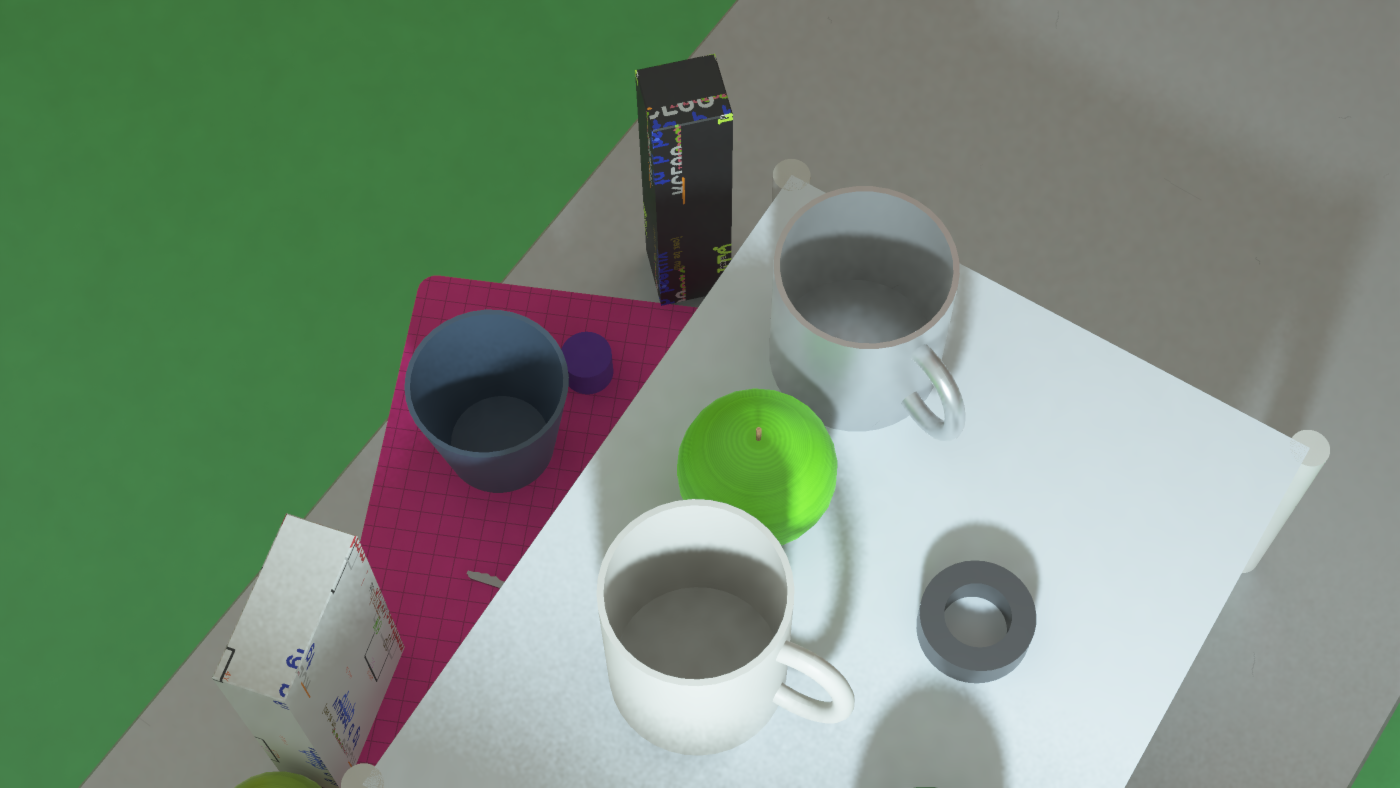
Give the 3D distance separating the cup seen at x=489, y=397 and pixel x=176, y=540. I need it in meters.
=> Approximately 0.87 metres.
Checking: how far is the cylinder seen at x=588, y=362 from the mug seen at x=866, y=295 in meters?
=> Approximately 0.20 metres.
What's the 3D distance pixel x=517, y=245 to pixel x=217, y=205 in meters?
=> Approximately 0.32 metres.
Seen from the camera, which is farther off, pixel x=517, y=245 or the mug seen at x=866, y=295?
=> Pixel x=517, y=245.
